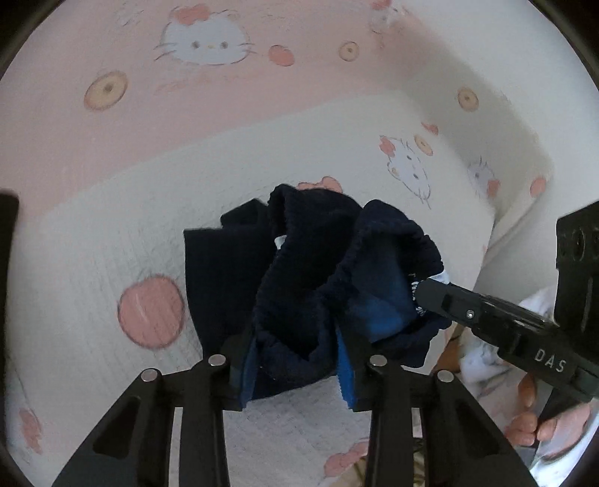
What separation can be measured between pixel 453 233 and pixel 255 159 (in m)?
0.311

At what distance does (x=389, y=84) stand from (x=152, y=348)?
719 mm

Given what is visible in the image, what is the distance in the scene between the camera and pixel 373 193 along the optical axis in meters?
0.293

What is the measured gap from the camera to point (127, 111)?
210mm

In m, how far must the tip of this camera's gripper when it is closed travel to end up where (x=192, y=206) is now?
0.159

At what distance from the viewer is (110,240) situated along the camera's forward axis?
17.7 cm

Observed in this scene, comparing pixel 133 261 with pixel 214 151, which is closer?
pixel 133 261

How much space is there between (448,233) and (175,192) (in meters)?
0.375

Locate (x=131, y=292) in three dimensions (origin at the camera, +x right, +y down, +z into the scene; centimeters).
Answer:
(-14.7, 3.5, 16.3)

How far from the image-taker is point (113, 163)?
0.202 meters

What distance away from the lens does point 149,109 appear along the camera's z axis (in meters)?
0.228

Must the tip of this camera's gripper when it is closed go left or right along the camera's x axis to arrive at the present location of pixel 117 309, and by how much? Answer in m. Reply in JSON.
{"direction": "left", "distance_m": 0.160}

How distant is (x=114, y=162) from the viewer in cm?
20.3

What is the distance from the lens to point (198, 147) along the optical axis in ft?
0.804

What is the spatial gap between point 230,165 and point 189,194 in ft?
0.200

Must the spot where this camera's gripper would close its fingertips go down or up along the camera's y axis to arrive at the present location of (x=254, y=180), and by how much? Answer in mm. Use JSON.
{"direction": "up", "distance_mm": 115}

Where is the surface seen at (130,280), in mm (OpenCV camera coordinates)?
(-152, 25, 169)

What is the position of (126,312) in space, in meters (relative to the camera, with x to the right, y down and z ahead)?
(-0.149, 0.053, 0.155)

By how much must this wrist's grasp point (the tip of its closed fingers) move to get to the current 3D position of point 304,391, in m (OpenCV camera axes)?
(0.006, 0.079, 0.034)

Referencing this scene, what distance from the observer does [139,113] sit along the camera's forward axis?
0.221 metres

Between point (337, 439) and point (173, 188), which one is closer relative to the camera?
point (337, 439)

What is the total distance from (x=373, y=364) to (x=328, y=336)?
0.034 m

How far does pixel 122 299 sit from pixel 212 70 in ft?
1.175

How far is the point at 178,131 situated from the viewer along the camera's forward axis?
242 mm

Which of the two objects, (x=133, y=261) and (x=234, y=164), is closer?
(x=133, y=261)
